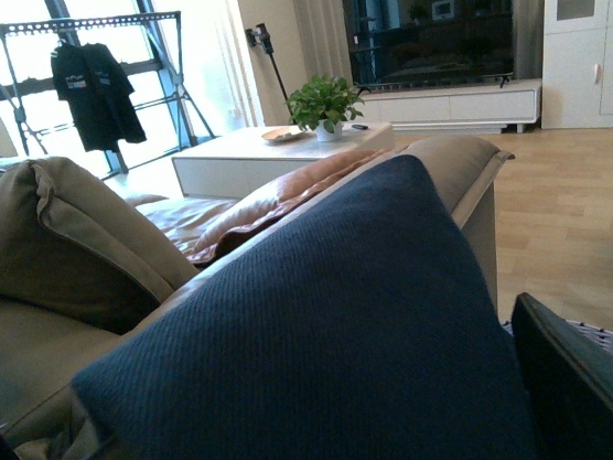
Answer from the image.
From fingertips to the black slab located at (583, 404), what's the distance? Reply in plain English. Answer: The black slab located at (583, 404) lies roughly 43 mm from the fingertips.
